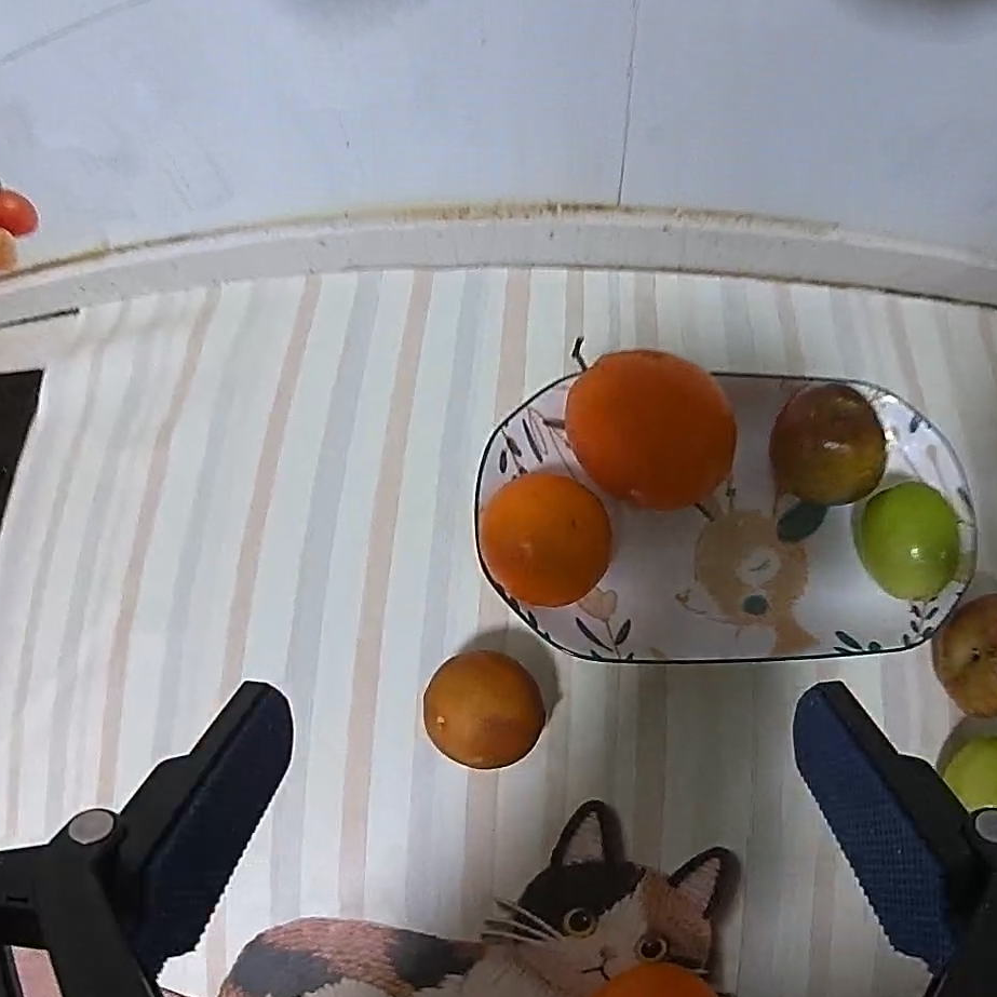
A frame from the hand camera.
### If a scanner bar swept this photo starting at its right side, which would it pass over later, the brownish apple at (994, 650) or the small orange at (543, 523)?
The small orange.

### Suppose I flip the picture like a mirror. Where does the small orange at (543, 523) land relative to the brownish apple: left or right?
Right.

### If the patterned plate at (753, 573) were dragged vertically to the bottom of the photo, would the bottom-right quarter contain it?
Yes.

